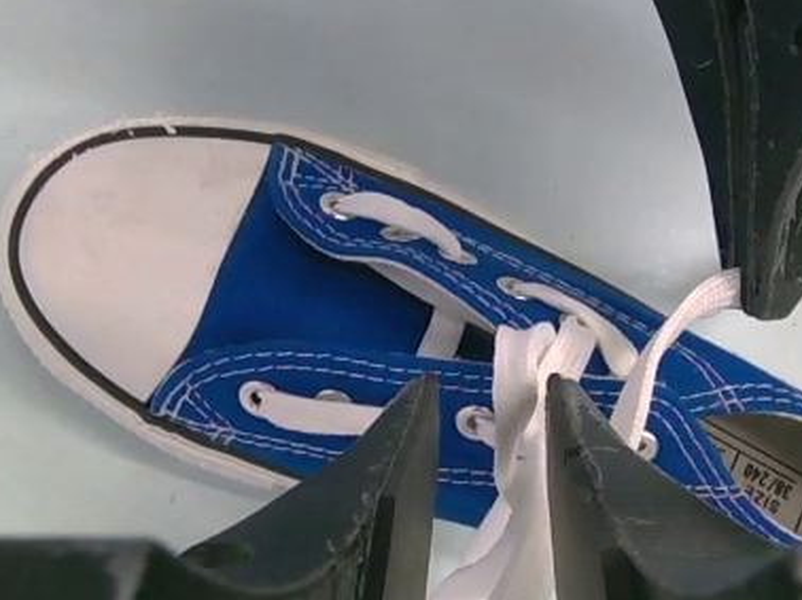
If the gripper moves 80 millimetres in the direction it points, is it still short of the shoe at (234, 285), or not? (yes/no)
No
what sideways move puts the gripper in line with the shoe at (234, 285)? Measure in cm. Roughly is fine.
Left: 6 centimetres
